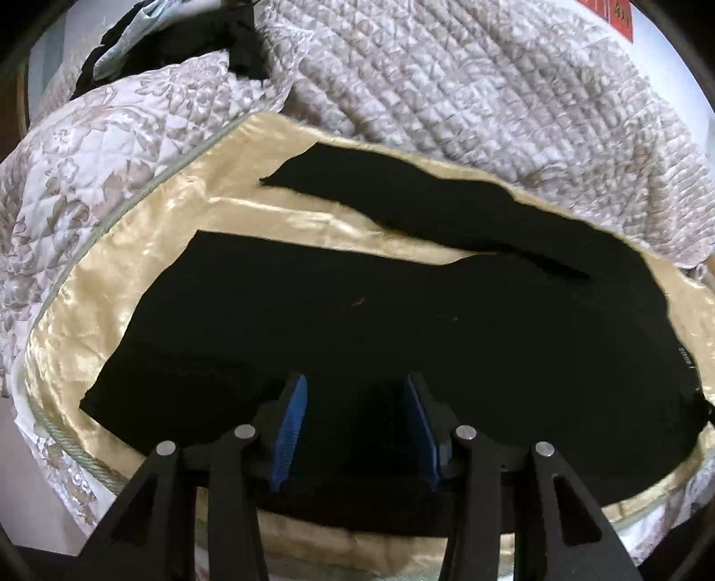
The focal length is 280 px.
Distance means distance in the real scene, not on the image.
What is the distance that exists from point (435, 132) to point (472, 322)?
1.239 feet

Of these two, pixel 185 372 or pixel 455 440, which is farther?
pixel 185 372

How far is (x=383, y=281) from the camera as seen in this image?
0.18 metres

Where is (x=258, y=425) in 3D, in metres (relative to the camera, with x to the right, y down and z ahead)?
(-0.031, 0.039, 0.079)

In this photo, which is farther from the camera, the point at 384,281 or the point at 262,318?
the point at 384,281

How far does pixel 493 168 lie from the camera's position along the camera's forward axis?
0.39m

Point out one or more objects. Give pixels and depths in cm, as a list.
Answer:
- cream satin blanket (133, 250): 16.4 cm
- quilted grey-white bedspread (447, 90): 33.6 cm

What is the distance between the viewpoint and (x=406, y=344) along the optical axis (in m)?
0.15

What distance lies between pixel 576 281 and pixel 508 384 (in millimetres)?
159

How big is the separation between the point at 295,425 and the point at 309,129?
0.42 m

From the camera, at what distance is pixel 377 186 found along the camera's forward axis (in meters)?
0.27

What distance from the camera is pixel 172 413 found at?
103 mm

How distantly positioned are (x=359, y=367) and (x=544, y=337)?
0.13 meters

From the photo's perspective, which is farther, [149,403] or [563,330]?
[563,330]

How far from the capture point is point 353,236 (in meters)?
0.22

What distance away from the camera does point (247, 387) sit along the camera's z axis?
119mm

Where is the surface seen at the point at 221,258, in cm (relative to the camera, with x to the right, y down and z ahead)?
(-9.1, -3.3, 17.3)

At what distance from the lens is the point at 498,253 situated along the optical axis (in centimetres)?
21.7
